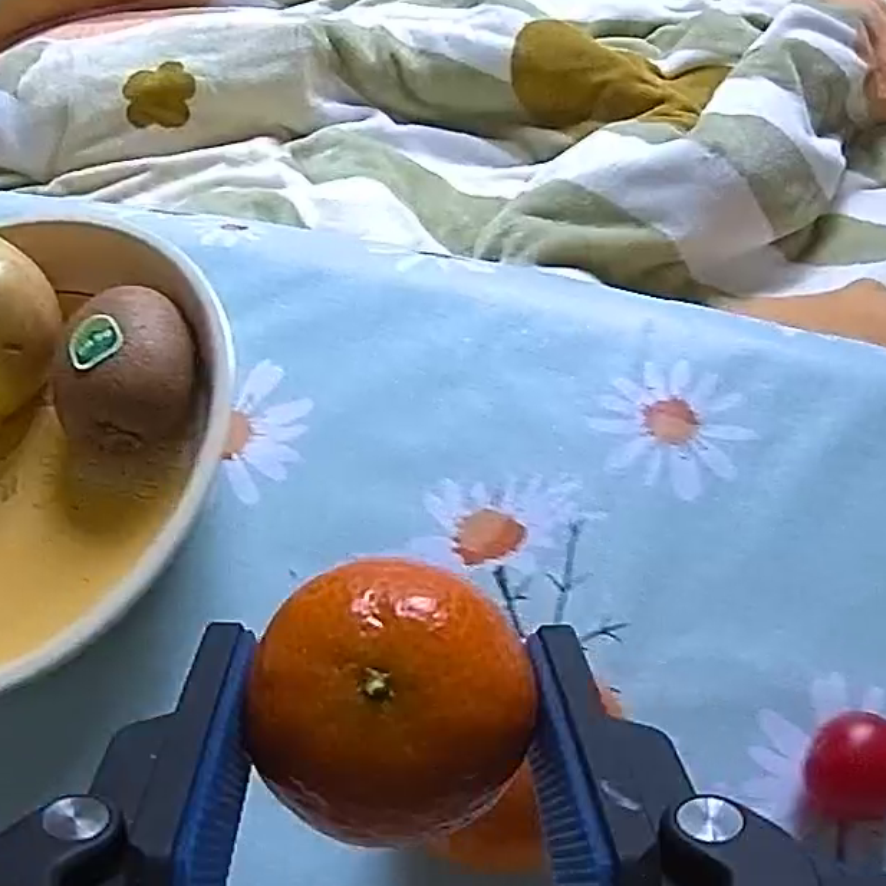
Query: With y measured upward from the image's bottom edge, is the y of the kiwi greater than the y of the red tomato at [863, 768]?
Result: yes
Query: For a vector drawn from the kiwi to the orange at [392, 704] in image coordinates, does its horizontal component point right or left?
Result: right
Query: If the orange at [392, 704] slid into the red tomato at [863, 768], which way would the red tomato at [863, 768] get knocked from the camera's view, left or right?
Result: right
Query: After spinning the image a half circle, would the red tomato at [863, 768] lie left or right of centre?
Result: left
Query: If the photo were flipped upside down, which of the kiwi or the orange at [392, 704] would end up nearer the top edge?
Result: the orange
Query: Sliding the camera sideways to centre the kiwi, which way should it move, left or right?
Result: left
